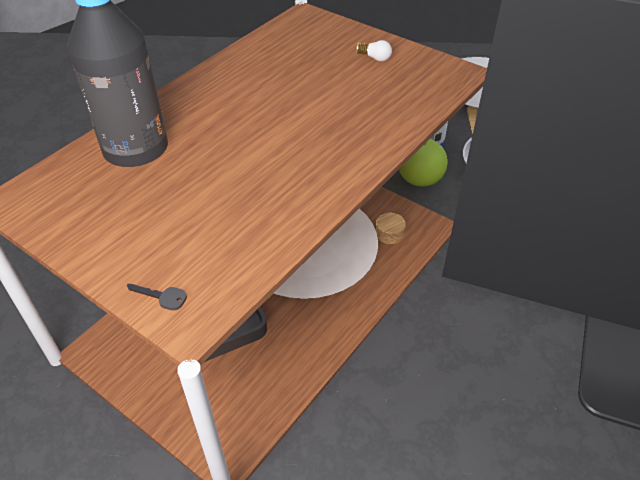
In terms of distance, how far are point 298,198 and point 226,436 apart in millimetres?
296

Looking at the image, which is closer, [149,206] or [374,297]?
[149,206]

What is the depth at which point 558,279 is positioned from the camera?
70.5 cm

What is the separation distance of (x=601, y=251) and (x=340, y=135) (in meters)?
0.300

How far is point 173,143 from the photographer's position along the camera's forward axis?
2.122 ft

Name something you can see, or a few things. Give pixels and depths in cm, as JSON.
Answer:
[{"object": "bulb", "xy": [375, 50], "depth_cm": 73.7}]

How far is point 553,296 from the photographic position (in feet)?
2.382

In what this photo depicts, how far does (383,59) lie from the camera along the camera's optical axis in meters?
0.742

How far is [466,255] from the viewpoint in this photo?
0.729m

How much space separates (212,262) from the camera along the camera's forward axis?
535 mm

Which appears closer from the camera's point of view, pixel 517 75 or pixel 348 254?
pixel 517 75

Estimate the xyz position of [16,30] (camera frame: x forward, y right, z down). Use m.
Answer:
(2.822, -1.371, -0.947)

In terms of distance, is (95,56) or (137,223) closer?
(95,56)

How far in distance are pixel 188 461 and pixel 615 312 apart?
506mm

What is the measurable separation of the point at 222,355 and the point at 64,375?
194 mm

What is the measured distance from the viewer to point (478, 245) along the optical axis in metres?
0.712

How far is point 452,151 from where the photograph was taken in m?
1.056

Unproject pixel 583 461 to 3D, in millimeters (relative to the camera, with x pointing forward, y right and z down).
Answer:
(689, 291, 244)
